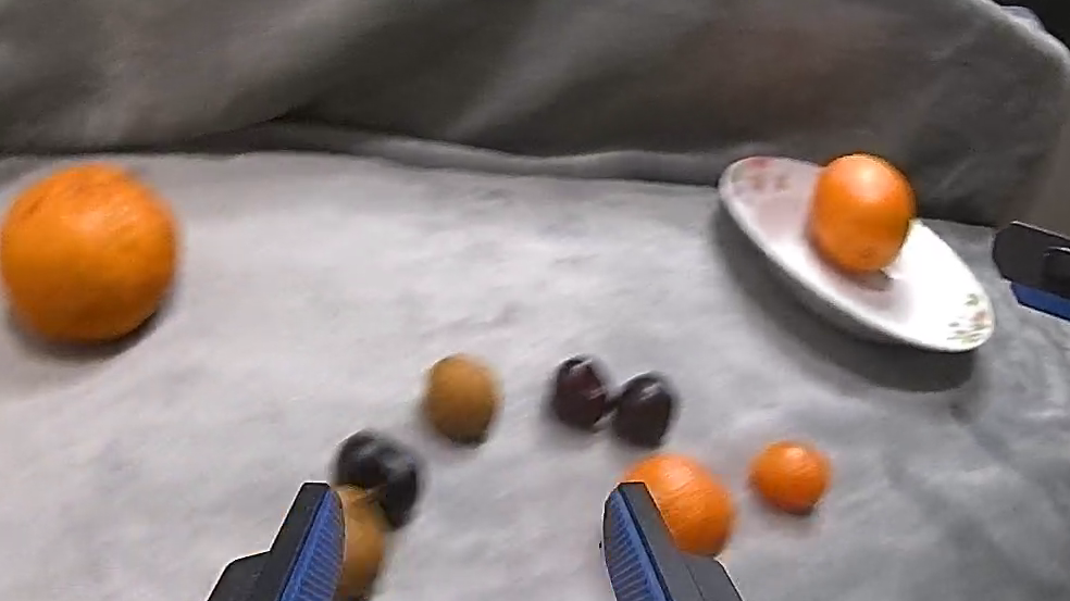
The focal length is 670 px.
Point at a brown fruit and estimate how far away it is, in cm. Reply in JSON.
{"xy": [460, 401], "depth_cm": 21.3}
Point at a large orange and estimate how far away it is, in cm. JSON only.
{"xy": [91, 239], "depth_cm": 19.8}
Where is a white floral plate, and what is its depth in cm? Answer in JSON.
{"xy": [924, 303], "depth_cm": 33.1}
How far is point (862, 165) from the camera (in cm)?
32.7
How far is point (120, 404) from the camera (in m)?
0.202
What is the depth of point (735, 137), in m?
0.400
